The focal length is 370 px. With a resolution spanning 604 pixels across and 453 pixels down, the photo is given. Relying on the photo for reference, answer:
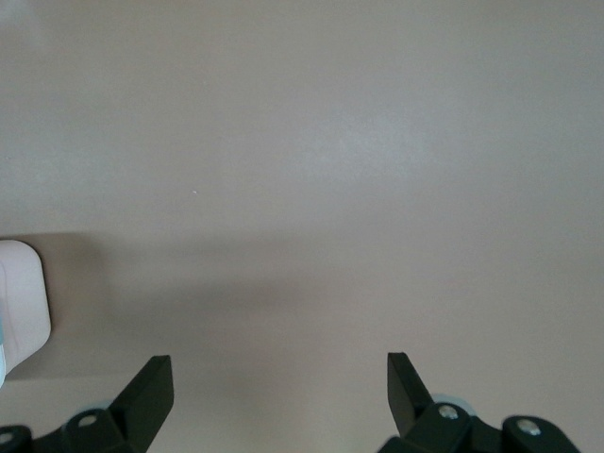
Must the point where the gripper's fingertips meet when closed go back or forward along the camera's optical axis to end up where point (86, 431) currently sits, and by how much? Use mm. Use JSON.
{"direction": "back", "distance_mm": 64}

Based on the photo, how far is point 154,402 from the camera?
0.452ft

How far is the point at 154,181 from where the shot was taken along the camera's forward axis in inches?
23.73

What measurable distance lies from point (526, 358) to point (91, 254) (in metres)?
0.77

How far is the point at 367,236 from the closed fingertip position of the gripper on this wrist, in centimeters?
45.9

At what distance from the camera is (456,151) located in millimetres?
585

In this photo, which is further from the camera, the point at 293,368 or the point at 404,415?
the point at 293,368

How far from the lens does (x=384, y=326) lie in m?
0.62

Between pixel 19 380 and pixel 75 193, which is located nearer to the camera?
pixel 75 193

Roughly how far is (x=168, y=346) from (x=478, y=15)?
2.435 feet

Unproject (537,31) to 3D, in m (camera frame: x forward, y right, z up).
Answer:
(0.560, 0.361, 0.304)

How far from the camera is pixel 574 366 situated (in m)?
0.62

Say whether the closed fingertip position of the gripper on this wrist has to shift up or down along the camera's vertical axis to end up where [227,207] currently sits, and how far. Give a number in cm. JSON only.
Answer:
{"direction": "up", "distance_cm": 9.4}

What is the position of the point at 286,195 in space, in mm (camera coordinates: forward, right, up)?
(600, -29, 53)

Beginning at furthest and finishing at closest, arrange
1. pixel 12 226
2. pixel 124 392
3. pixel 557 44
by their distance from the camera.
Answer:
1. pixel 12 226
2. pixel 557 44
3. pixel 124 392

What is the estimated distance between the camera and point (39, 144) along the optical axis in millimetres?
599

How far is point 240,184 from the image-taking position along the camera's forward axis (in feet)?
1.97

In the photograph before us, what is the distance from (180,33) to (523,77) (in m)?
0.55

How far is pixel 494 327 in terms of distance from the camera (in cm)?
61.9

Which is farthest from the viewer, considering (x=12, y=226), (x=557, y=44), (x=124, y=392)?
(x=12, y=226)

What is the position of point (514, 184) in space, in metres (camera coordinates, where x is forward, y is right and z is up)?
(0.589, 0.342, 0.071)

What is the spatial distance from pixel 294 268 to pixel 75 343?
0.41m

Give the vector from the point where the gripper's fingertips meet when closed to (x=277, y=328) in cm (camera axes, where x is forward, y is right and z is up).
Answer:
(46.4, -3.4, -11.4)

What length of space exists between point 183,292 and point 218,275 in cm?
6.8

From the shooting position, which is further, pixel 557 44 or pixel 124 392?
pixel 557 44

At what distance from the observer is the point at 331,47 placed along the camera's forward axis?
22.47 inches

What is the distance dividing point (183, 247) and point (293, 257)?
0.613 ft
